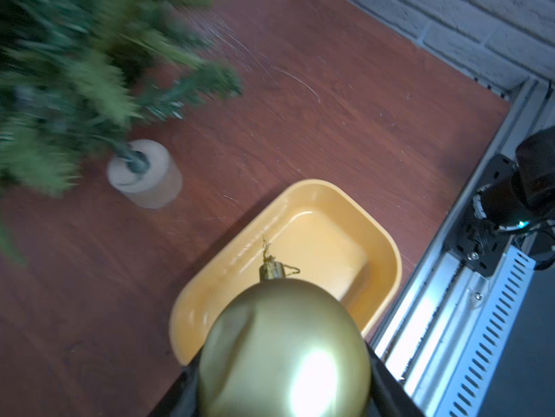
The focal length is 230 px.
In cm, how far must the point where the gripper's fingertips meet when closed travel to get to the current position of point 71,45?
21.4

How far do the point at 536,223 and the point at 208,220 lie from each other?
42.4 centimetres

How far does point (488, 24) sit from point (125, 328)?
783mm

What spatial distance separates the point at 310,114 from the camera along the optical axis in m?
0.411

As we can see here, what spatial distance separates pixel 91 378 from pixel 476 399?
45.9 centimetres

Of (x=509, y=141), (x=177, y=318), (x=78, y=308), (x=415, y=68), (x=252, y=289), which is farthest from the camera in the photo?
(x=415, y=68)

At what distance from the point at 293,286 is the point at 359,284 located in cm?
26.4

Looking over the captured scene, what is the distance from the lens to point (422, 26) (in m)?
0.527

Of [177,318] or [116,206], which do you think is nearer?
[177,318]

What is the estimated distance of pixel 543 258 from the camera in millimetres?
331

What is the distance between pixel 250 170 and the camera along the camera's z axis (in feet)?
1.217

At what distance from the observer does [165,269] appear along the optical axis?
0.317 metres

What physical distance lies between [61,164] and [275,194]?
0.238 m

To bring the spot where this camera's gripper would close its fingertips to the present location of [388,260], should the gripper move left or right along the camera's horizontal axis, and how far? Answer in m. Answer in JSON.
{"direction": "right", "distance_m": 0.131}

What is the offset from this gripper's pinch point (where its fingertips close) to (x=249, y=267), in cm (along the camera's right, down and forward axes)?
(-4.1, 2.3, 22.3)

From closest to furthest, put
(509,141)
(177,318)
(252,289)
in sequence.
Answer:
(252,289) → (177,318) → (509,141)

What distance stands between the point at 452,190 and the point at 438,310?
0.184 m

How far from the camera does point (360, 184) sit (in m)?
0.372

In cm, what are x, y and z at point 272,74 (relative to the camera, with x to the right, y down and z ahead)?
(-0.9, -23.0, 43.8)

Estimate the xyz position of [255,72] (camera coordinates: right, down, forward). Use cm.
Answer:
(-3.9, -23.2, 43.8)

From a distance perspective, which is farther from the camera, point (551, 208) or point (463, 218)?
point (463, 218)

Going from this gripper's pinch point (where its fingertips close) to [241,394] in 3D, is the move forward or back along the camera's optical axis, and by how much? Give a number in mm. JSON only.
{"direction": "back", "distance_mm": 32}

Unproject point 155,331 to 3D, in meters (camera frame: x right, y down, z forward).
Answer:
(-0.151, 0.143, 0.292)

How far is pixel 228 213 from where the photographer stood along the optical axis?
346mm

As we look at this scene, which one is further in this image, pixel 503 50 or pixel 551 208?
pixel 503 50

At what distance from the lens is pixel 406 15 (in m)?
0.534

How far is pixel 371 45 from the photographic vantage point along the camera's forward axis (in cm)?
47.7
